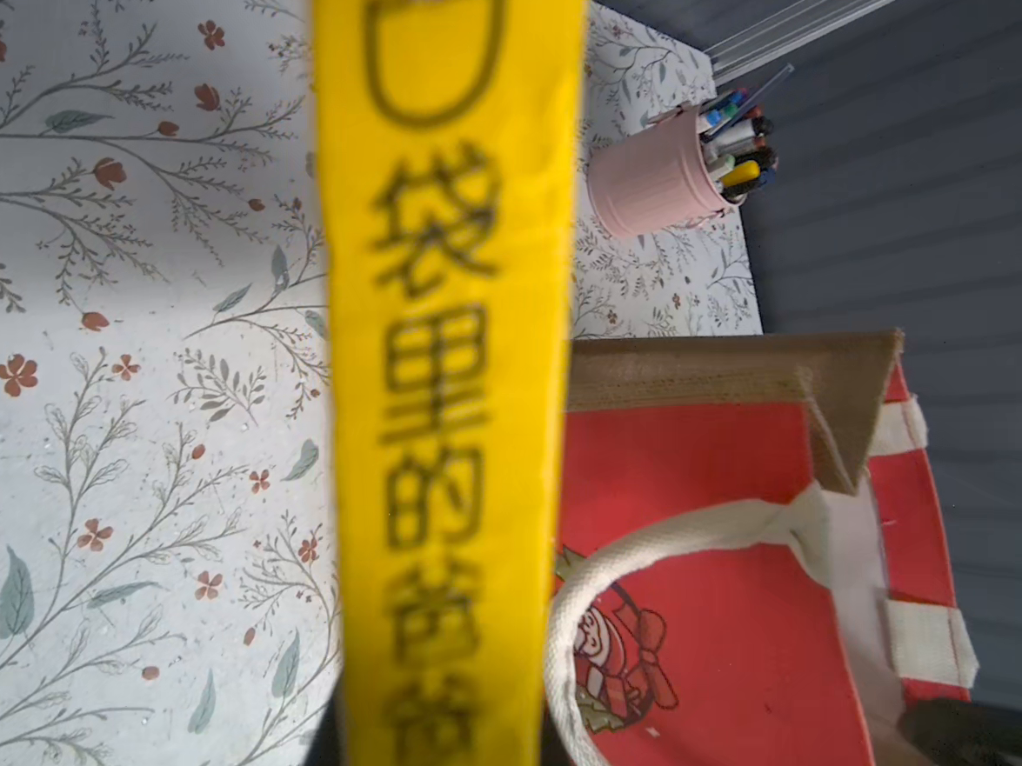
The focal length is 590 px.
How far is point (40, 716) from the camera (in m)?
0.26
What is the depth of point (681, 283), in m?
0.67
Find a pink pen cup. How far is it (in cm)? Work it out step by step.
Position in the image: (648, 175)
Edges: (593, 208), (704, 162)
Span in pixels = sqrt((704 - 593)^2 + (208 - 162)^2) = 120 px
Physical span: about 10.9 cm
Distance from the camera = focal length * physical span / span in pixels = 590 * 10.9 / 120 = 53.6 cm
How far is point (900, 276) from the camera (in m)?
0.68
